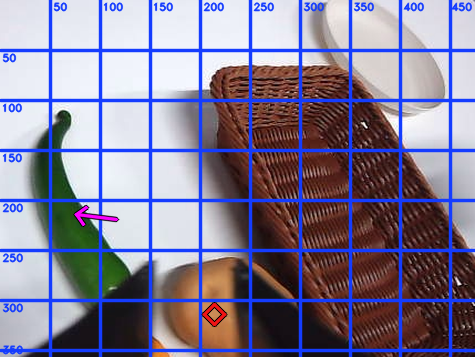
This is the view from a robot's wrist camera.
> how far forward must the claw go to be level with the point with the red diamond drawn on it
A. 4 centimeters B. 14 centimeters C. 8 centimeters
B
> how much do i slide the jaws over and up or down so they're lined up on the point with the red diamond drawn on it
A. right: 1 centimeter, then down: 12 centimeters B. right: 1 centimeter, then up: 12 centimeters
A
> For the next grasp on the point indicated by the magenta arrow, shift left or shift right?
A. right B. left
B
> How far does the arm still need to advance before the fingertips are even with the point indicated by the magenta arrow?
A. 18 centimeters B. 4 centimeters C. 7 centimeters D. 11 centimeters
A
